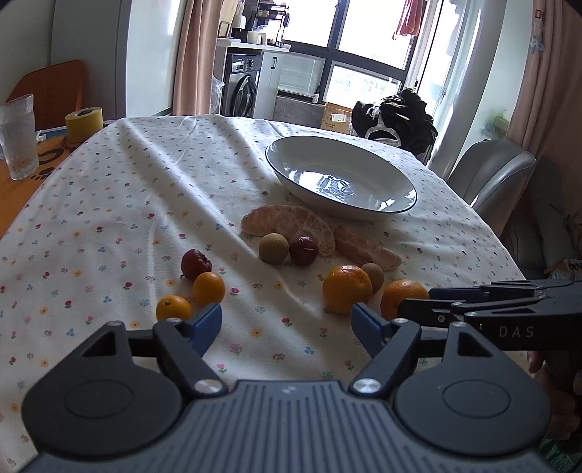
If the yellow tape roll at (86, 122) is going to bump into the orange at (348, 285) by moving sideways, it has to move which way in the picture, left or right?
Right.
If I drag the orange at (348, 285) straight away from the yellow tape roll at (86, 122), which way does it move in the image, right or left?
Right.
